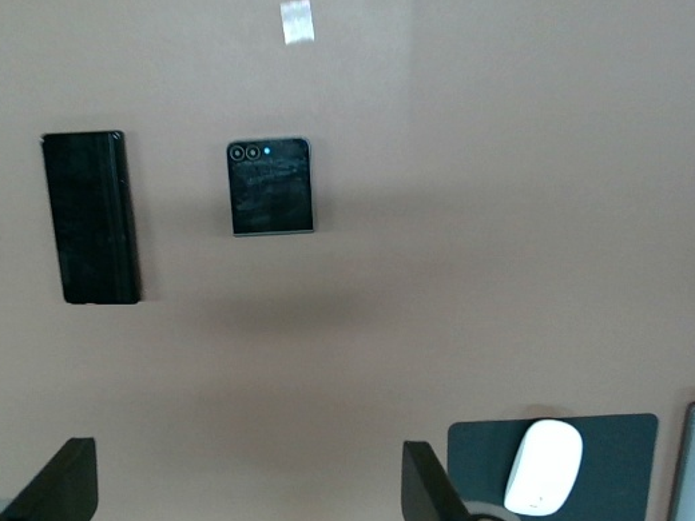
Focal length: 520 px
What's the minimum gripper opening that fits around the phone near (84, 163)? In meters, please. Round it.
=> 0.07 m
At what distance from the camera does the phone near (84, 163) appear? In meters, please. Round it.
=> 0.45 m
What would the phone near (84, 163) measure tip to tip? In meters, please. Round it.
=> 0.16 m
